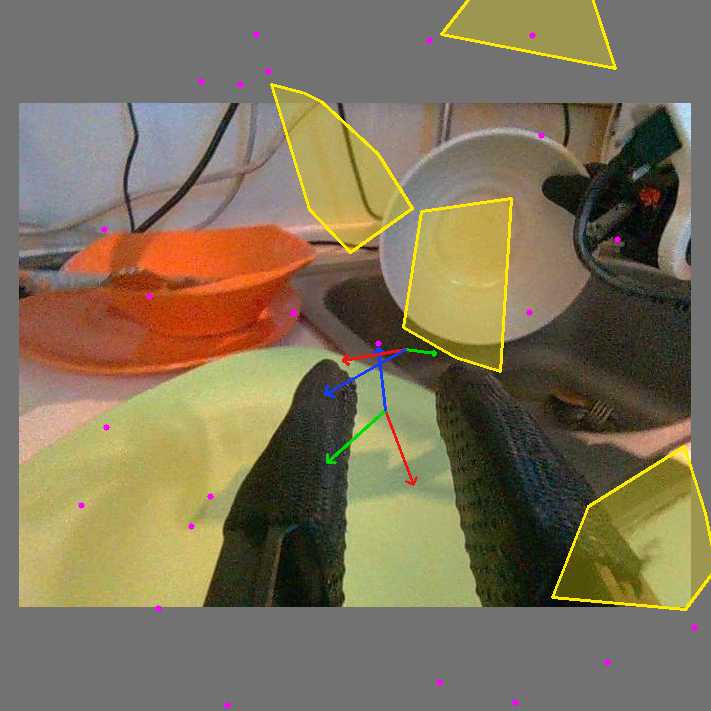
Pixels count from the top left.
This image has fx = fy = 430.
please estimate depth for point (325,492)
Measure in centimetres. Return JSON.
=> {"answer_cm": 6.2}
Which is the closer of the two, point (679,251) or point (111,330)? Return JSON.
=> {"answer": "point (679,251)"}
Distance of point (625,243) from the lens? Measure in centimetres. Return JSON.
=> {"answer_cm": 28.6}
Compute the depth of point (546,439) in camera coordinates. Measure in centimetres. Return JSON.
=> {"answer_cm": 7.0}
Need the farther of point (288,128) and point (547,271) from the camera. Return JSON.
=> {"answer": "point (288,128)"}
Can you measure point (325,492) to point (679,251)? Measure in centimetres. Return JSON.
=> {"answer_cm": 27.3}
